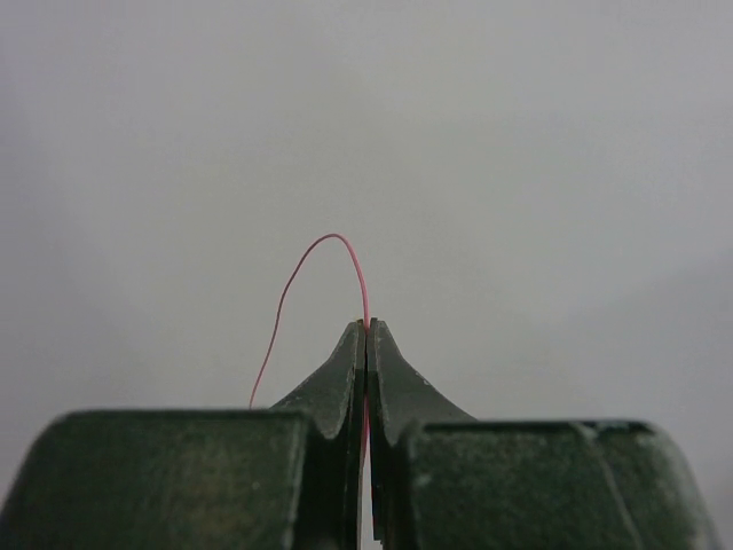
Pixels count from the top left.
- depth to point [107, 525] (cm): 3
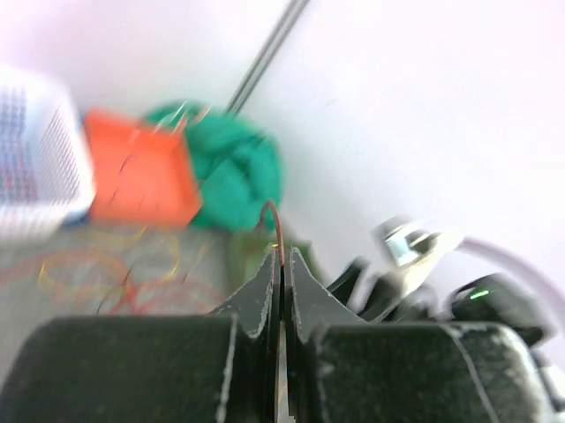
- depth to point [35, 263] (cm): 48
